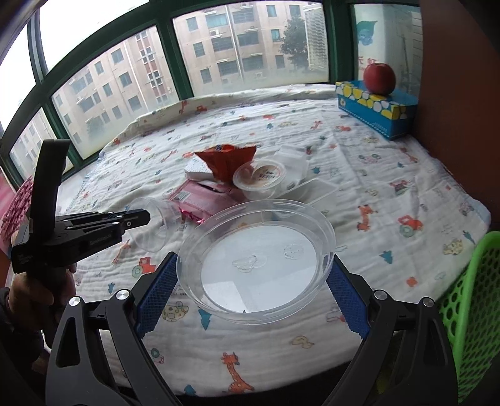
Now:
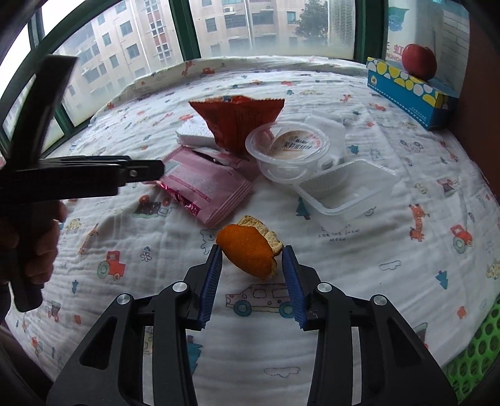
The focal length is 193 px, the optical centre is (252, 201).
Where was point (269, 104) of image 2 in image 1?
[247, 150]
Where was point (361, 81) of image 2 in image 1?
[333, 104]
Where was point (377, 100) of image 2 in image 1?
[345, 121]
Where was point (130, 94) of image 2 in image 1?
[134, 131]
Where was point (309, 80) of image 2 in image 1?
[287, 110]
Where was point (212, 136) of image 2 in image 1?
[210, 172]
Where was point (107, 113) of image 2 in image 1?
[115, 148]
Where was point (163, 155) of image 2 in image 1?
[175, 187]
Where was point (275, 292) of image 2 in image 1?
hidden
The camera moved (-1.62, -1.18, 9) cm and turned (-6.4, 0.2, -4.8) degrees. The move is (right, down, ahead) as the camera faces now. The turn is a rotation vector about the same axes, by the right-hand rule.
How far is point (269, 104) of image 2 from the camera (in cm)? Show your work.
Same point in image 1: (247, 150)
Lens distortion: too large to triangulate
Depth by eye: about 15.4 cm
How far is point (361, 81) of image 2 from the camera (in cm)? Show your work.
Same point in image 1: (333, 104)
Lens distortion: too large to triangulate
Depth by eye: about 38.7 cm
